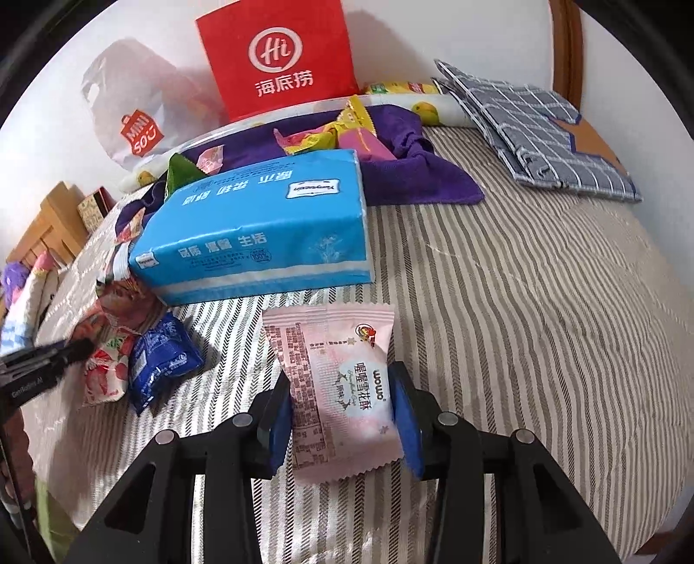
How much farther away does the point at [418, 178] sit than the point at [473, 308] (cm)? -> 4.7 cm
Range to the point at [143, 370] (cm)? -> 12.8 cm
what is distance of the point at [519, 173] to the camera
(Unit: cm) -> 21.1 cm
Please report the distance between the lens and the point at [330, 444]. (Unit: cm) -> 9.8 cm
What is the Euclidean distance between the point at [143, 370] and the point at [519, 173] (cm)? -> 36.6 cm
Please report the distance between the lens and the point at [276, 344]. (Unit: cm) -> 10.6 cm
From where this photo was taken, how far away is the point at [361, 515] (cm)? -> 8.8 cm
